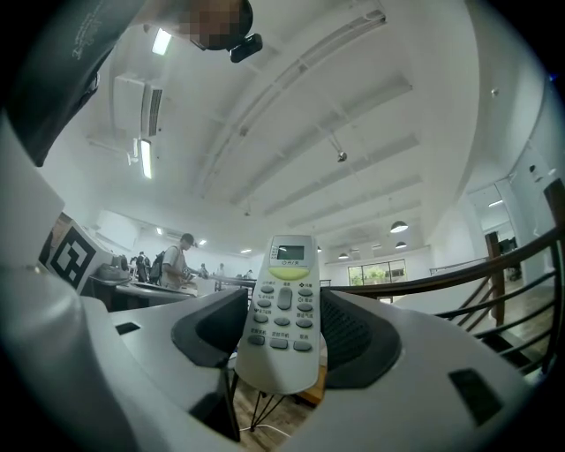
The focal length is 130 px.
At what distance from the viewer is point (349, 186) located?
3843mm

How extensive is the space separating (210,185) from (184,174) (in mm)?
850

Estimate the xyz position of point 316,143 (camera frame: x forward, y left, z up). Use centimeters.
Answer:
(238.6, -66.2, 162.6)

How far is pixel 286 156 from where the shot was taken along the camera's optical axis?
2911mm

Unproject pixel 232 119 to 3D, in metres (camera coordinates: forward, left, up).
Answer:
(1.864, 0.866, 1.807)

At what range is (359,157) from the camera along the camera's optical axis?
112.89 inches

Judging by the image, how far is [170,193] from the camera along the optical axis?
3.794 meters

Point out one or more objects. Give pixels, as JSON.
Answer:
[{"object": "remote", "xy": [282, 305]}]

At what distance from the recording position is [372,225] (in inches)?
217.92

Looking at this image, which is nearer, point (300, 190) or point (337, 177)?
point (337, 177)

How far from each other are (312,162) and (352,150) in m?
1.029

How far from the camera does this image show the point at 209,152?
254.9cm

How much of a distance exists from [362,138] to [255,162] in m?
2.543

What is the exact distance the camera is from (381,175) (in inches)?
126.91

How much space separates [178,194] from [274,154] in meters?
3.582

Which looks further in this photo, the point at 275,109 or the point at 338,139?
the point at 338,139

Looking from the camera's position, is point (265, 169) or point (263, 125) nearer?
point (263, 125)

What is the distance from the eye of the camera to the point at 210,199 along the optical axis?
171.90 inches
